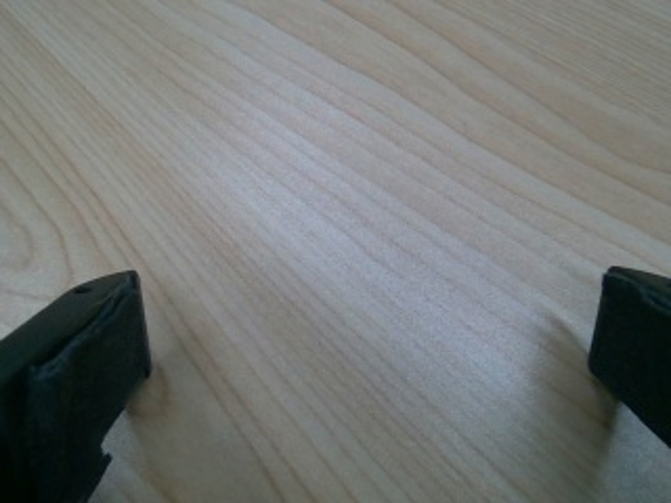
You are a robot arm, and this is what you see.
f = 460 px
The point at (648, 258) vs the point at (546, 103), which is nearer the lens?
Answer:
The point at (648, 258).
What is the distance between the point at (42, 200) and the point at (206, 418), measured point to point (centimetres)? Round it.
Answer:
Roughly 7 centimeters.
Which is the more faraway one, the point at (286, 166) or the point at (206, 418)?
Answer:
The point at (286, 166).
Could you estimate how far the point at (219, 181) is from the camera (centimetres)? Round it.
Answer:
Roughly 12 centimeters.
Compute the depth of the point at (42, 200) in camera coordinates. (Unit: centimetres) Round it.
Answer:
Roughly 11 centimeters.
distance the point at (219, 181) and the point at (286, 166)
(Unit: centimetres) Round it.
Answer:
Roughly 2 centimeters.
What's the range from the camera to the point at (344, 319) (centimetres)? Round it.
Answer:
Roughly 10 centimeters.
